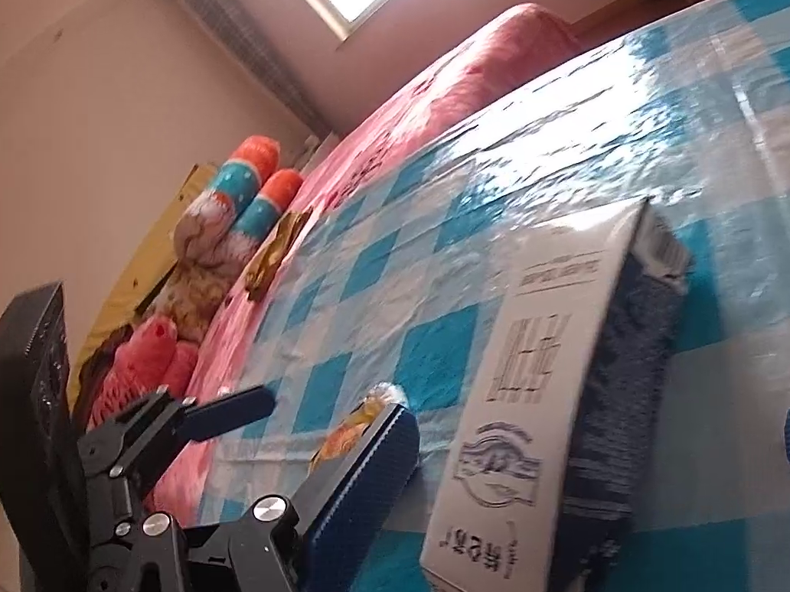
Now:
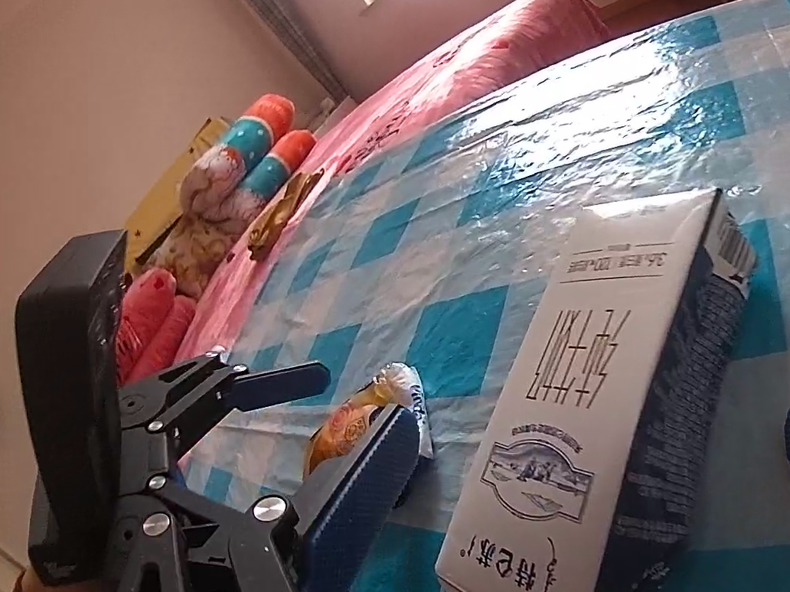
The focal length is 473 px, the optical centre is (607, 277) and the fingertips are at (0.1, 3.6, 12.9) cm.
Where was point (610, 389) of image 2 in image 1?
[554, 385]
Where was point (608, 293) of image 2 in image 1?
[552, 301]
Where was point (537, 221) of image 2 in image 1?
[503, 241]
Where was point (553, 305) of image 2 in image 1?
[508, 316]
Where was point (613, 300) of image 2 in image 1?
[556, 306]
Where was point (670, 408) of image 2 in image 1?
[609, 399]
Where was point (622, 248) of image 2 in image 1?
[564, 260]
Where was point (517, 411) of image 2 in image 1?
[480, 413]
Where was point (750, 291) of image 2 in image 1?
[689, 287]
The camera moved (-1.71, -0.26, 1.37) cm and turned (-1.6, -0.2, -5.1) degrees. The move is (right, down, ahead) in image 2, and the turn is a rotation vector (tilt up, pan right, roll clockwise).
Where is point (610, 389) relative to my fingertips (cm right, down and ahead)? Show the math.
Match in image 1: (554, 385)
Lens distortion: small
With the camera's turn undone = (554, 385) rotated by (1.6, 0.2, 5.1) degrees = (547, 366)
Shift in x = 547 − 610 = -63 px
Pixels from centre = 547 − 607 = -60 px
Depth = (focal length × move right − pixels from centre × move ahead) ÷ shift = (473 × (-1.71) − (-60) × 1.37) ÷ (-63) = (-808.83 − (-82.2)) ÷ (-63) = -726.63 ÷ (-63) = 11.5 cm
Right of the camera = (x − centre x) × depth ÷ focal length = (610 − 607) × 11.5 ÷ 473 = 0.1 cm
Down from the camera = (y − centre y) × depth ÷ focal length = (389 − 277) × 11.5 ÷ 473 = 2.7 cm
From the fingertips = (right, down, depth) − fingertips = (0.1, 2.7, 11.5) − (0.1, 3.6, 12.9) = (0.0, -0.9, -1.4) cm
Between the fingers? maybe
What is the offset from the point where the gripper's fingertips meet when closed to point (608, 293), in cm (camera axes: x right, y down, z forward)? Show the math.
Match in image 1: (552, 301)
Lens distortion: small
With the camera's turn undone = (552, 301) rotated by (1.6, 0.2, 5.1) degrees = (552, 283)
Shift in x = 552 − 608 = -56 px
Pixels from centre = 552 − 607 = -55 px
Depth = (focal length × move right − pixels from centre × move ahead) ÷ shift = (473 × (-1.71) − (-55) × 1.37) ÷ (-56) = (-808.83 − (-75.35)) ÷ (-56) = -733.48 ÷ (-56) = 13.1 cm
Right of the camera = (x − centre x) × depth ÷ focal length = (608 − 607) × 13.1 ÷ 473 = 0.0 cm
Down from the camera = (y − centre y) × depth ÷ focal length = (293 − 277) × 13.1 ÷ 473 = 0.4 cm
From the fingertips = (right, down, depth) − fingertips = (0.0, 0.4, 13.1) − (0.1, 3.6, 12.9) = (-0.1, -3.2, 0.2) cm
Between the fingers? no
